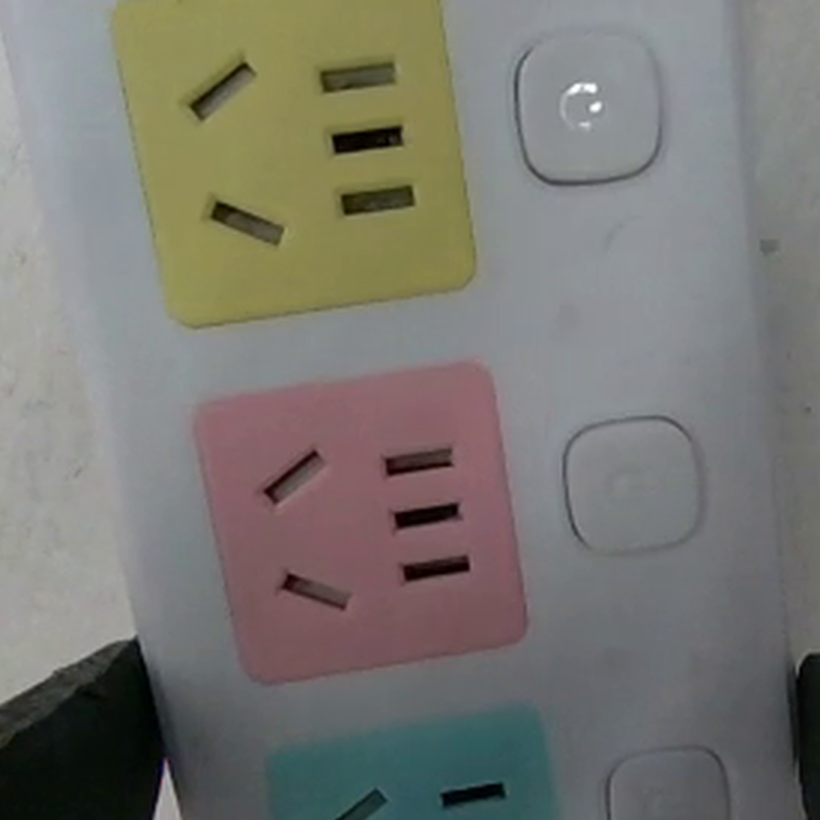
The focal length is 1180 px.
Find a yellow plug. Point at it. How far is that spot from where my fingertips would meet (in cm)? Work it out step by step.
Where the fingertips would meet: pixel (482, 682), depth ≈ 14.9 cm
Yellow plug: pixel (291, 103), depth ≈ 12.1 cm
Ahead = object depth − fingertip depth = 12.1 − 14.9 = -2.8 cm
Right of the fingertips ≈ -1.9 cm
Down from the fingertips ≈ -6.3 cm
Total distance = √(ahead² + right² + down²) = √((-2.8)² + (-1.9)² + (-6.3)²) = 7.2 cm
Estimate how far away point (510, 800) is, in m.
0.140
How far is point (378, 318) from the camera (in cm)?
12.7
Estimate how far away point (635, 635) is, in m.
0.138
